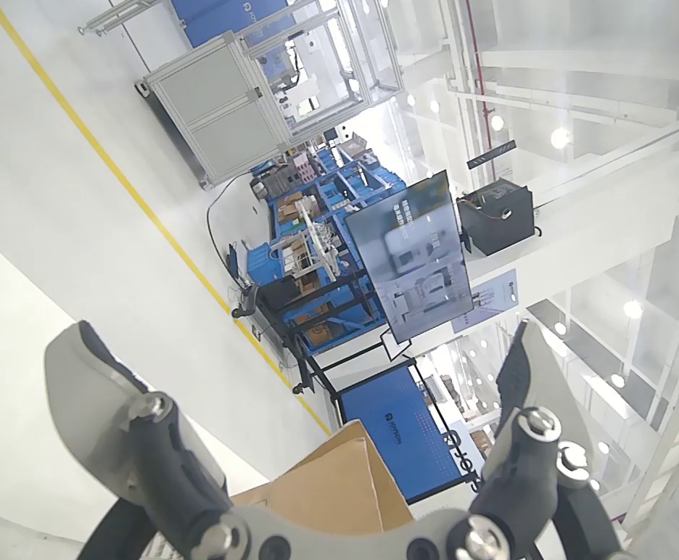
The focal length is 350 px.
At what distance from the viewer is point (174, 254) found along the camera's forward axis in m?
2.17

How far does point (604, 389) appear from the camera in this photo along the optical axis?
817.0 cm

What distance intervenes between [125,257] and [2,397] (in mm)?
1558

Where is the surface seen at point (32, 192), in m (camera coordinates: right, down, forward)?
(-1.153, -0.331, 1.303)

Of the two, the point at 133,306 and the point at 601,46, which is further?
the point at 601,46

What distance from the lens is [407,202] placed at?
8.661 ft

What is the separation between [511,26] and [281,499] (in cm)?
1254.3

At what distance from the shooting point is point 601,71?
7.62 metres

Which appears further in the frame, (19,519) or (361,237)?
(361,237)

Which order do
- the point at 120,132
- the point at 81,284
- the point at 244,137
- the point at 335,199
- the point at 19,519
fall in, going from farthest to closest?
the point at 335,199, the point at 244,137, the point at 120,132, the point at 81,284, the point at 19,519

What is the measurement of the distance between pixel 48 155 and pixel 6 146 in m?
0.21

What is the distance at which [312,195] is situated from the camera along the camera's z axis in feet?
20.16

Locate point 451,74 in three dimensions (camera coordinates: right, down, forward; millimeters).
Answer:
(3647, -6688, 11534)

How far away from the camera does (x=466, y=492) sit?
2.90m

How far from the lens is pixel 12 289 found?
367 mm

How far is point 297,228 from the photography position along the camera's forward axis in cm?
516.0

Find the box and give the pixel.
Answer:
(335, 478)

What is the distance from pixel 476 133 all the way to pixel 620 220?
8844mm
